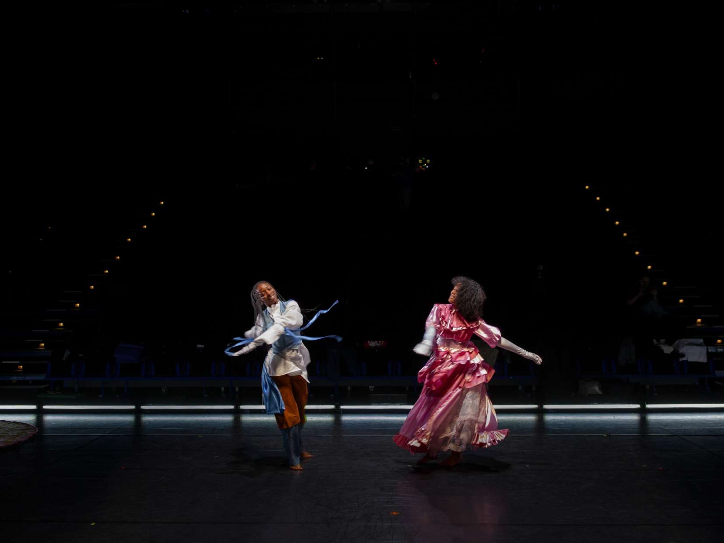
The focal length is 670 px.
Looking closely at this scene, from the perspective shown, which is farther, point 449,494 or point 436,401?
point 436,401

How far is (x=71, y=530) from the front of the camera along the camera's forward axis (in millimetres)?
4148

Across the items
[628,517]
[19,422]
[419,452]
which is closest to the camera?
[628,517]

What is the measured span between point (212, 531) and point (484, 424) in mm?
2566

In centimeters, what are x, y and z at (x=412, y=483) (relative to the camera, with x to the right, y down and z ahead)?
(40, 166, 522)

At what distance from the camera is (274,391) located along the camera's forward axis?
18.9ft

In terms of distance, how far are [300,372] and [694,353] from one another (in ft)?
23.6

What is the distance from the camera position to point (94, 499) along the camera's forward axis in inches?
189

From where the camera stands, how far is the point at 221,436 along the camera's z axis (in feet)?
23.5

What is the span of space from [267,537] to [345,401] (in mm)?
5263

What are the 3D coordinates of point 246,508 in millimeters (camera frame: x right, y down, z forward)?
(-789, 1625, 4570)

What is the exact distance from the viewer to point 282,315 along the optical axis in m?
5.75

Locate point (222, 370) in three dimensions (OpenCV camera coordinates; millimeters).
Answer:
(-2180, 1550, 10454)

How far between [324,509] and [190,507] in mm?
936

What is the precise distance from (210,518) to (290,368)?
1.68 meters

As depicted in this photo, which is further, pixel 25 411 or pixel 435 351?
pixel 25 411

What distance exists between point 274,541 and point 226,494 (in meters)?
1.09

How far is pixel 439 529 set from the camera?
13.6 ft

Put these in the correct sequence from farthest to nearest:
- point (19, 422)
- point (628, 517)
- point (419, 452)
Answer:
point (19, 422) > point (419, 452) > point (628, 517)

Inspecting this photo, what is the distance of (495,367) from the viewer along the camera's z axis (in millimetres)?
10426

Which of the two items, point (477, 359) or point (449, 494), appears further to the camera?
point (477, 359)

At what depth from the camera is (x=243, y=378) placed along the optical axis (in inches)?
389

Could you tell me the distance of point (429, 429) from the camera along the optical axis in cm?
570
